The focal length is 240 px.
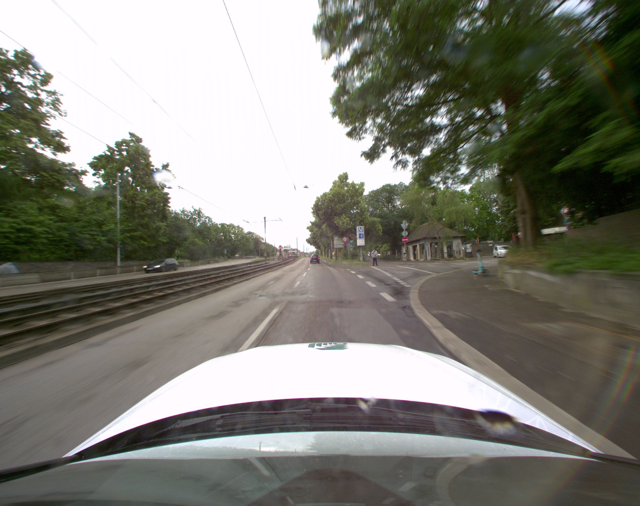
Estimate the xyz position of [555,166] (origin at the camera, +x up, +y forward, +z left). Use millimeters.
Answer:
(1723, 4906, -4726)

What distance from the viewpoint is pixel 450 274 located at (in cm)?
1229

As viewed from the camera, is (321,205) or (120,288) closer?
(120,288)

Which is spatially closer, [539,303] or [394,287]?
[539,303]

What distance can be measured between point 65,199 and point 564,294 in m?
37.1

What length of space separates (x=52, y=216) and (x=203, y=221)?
58.4m

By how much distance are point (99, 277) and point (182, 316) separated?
21756 millimetres

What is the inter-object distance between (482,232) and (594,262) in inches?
2601

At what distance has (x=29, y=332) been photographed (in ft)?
14.5

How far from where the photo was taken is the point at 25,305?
21.7 feet

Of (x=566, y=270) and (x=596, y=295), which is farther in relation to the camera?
(x=566, y=270)

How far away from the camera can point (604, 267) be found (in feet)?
14.9

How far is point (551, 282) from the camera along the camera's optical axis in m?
5.74

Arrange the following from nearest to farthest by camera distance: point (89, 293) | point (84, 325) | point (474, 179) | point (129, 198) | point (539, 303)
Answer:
point (84, 325)
point (539, 303)
point (474, 179)
point (89, 293)
point (129, 198)

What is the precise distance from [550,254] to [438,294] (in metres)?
3.08

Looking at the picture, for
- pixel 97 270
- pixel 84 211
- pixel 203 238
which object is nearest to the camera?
pixel 97 270

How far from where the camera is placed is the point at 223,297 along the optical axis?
8371 millimetres

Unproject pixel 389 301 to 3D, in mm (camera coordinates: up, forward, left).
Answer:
(-1500, 7255, -1980)

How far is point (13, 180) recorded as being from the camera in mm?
18315

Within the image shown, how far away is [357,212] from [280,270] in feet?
45.0

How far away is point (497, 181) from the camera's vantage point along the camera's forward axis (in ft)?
22.7

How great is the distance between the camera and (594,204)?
1331 cm

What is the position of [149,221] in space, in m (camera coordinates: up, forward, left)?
(4.21, 33.93, 24.81)
